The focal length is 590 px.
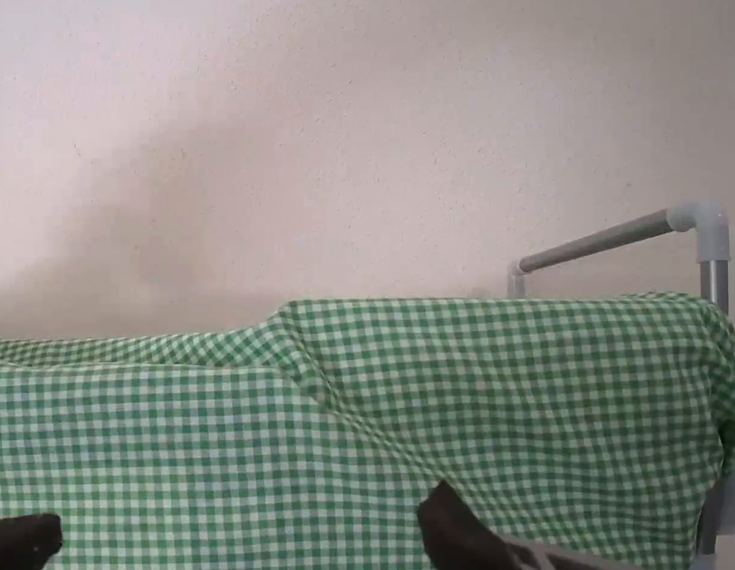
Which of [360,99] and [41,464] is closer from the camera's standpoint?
[41,464]

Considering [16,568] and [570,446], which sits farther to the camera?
[570,446]

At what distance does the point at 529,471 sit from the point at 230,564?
0.125 m

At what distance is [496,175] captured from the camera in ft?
2.013

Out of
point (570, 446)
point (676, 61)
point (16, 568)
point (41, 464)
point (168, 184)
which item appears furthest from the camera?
point (676, 61)

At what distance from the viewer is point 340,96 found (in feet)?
1.991

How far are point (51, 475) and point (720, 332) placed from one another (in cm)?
28.8

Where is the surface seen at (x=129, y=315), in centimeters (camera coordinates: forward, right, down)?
(55.9, -23.4, 2.4)

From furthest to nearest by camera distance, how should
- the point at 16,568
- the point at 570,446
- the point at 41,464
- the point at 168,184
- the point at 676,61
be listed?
the point at 676,61 → the point at 168,184 → the point at 570,446 → the point at 41,464 → the point at 16,568

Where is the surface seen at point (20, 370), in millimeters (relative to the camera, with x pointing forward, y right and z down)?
(216, -140, 32)

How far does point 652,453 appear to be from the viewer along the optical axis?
246 millimetres

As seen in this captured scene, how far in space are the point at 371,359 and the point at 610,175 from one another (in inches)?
18.71

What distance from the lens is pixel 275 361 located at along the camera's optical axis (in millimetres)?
232

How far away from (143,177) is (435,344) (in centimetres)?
43.5

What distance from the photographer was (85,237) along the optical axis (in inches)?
22.17

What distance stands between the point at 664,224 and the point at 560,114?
328mm

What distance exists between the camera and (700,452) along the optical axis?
0.815 feet

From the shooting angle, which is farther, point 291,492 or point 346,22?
point 346,22

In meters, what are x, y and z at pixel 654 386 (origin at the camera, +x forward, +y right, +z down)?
(0.249, 0.118, 0.040)

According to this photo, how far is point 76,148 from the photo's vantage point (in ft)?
1.879

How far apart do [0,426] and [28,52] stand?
1.736ft

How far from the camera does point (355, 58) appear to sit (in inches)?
24.15

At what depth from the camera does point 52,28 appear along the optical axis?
58.6cm
